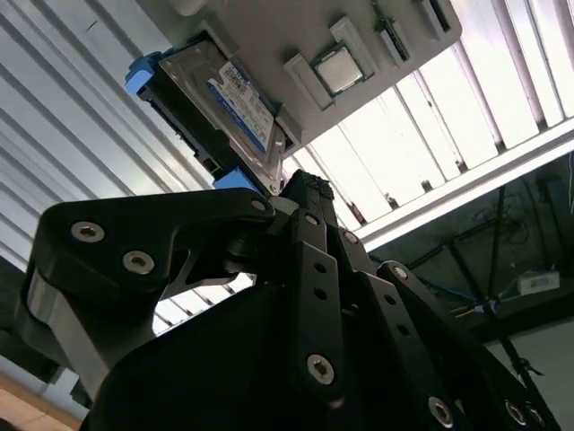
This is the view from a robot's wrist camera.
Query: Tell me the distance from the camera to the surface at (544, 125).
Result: Around 13.6 inches.
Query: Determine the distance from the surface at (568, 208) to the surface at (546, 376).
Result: Around 28.7 inches.
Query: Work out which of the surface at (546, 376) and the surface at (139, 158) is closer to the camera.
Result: The surface at (139, 158).
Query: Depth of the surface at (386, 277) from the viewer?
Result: Around 4.6 inches.
